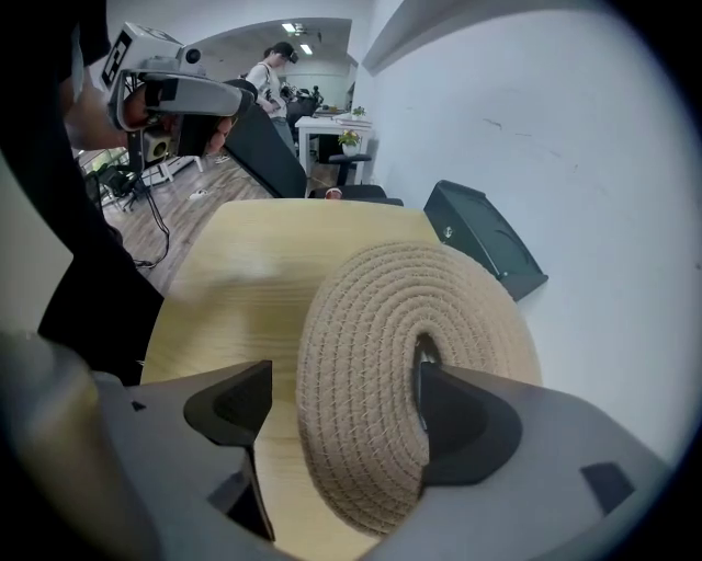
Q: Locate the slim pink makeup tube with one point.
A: The camera can't see the slim pink makeup tube from here.
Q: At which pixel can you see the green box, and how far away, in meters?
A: <484, 235>, 0.220 meters
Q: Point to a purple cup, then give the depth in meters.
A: No purple cup in view, so I can't say.
